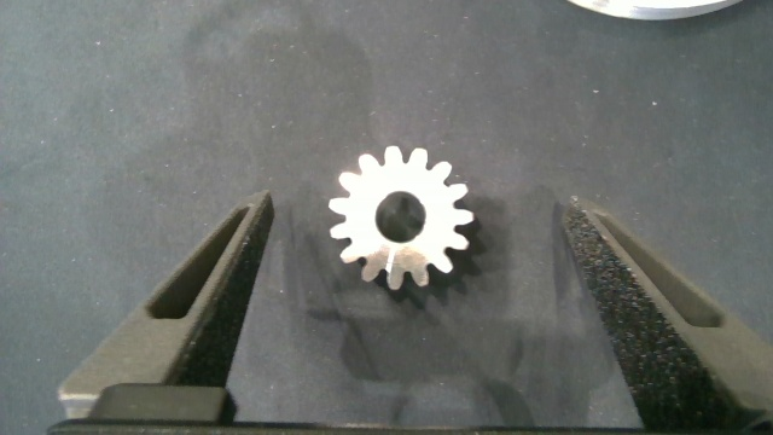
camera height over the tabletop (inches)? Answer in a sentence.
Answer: The camera is at 5.6 inches.
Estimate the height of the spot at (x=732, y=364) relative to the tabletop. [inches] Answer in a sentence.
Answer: It's 2.8 inches up.
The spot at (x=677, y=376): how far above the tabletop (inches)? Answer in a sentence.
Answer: It's 2.6 inches up.
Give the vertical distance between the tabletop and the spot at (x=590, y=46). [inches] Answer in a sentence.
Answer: Its height is 0.0 inches.
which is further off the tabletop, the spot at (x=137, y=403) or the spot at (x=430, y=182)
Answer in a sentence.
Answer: It's the spot at (x=137, y=403).
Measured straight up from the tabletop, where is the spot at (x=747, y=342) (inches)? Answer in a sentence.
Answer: It's 2.6 inches up.
